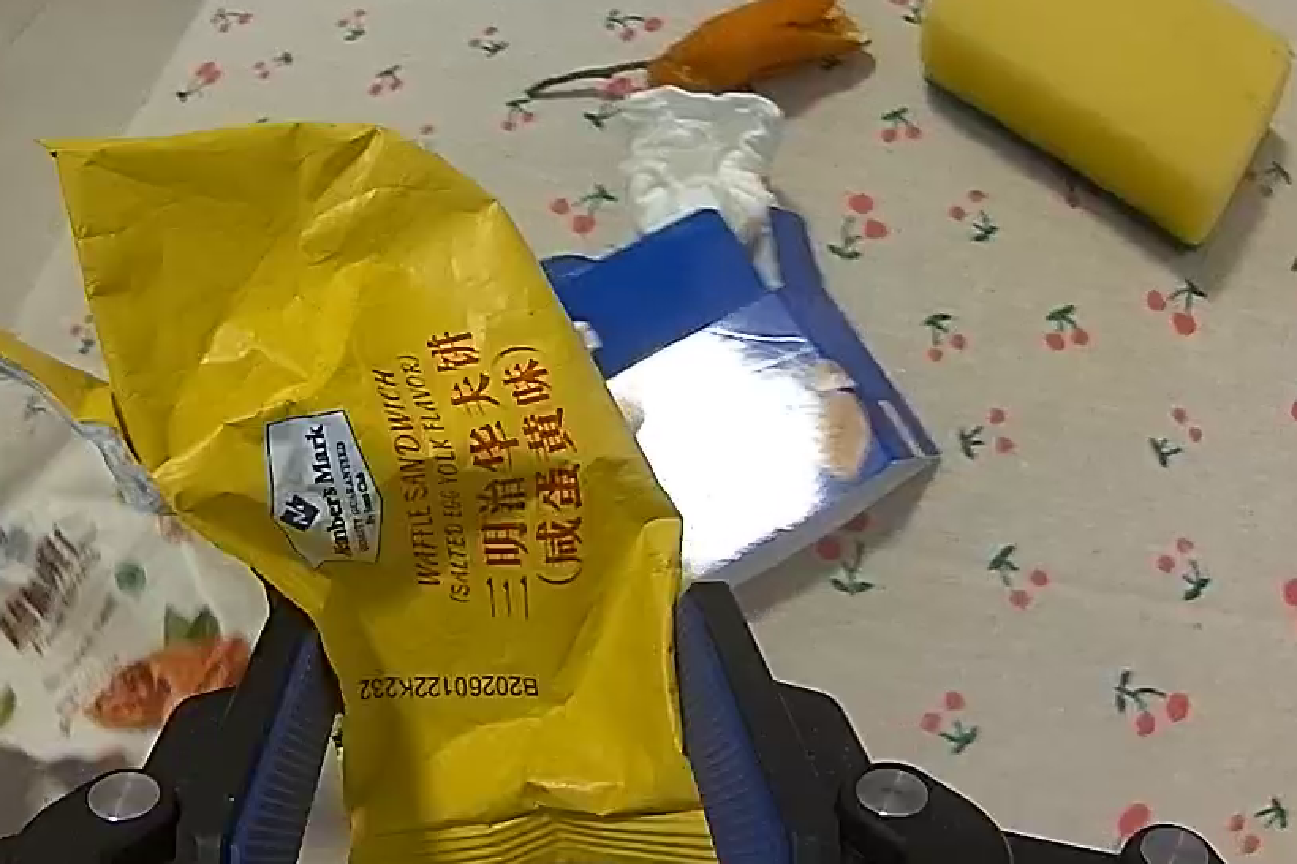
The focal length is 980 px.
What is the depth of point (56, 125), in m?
0.86
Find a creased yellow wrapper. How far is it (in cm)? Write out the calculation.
Pixel: (408, 454)
Opposite edges: (262, 580), (602, 379)
Span in pixels = sqrt((602 - 262)^2 + (580 - 379)^2) = 395 px
Real span ≈ 4.8 cm
Distance from the camera = focal length * real span / span in pixels = 980 * 4.8 / 395 = 11.9 cm
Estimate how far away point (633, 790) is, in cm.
12.1
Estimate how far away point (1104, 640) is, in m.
0.17
